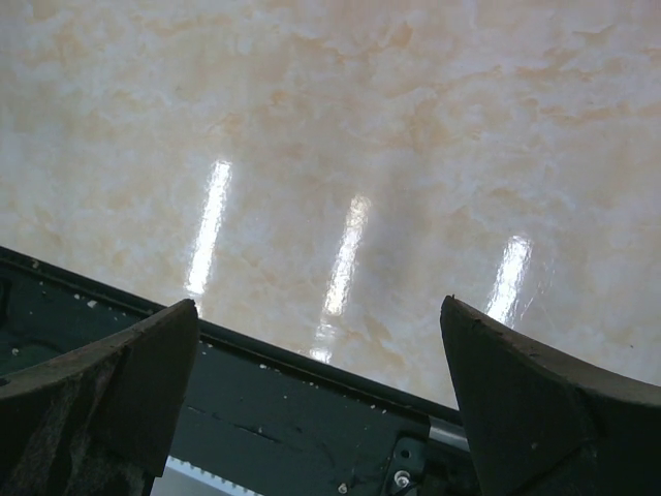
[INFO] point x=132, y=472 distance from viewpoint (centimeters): 9.7
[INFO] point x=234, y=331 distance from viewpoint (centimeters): 36.5
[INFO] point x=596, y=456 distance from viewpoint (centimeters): 6.5
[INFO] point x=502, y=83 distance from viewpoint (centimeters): 30.7
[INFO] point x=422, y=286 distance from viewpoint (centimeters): 32.8
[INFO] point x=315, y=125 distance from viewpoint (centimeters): 33.9
